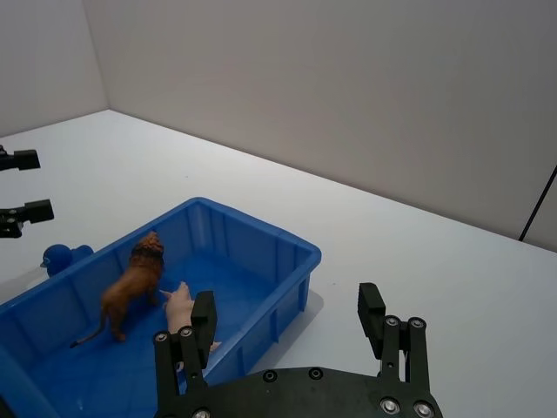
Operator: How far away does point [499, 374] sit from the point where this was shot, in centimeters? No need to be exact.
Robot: 31
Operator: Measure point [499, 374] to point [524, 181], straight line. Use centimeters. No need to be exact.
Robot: 25
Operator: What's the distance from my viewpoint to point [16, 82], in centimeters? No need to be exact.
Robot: 72
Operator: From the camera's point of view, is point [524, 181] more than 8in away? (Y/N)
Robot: Y.
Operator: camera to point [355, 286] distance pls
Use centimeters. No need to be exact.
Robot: 39
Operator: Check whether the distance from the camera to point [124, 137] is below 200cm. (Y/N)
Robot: Y.
